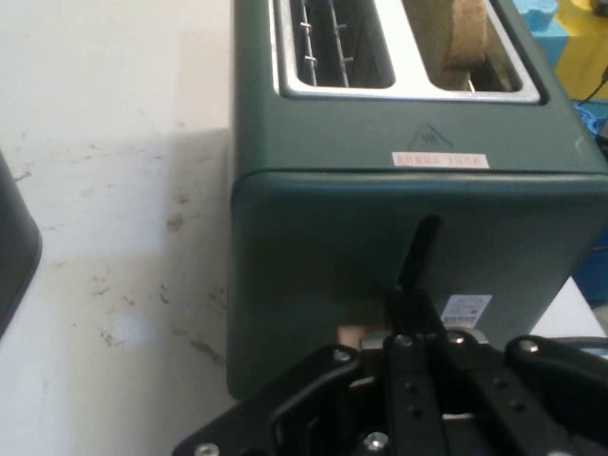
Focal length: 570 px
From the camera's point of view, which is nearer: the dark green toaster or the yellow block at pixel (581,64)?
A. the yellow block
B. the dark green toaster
B.

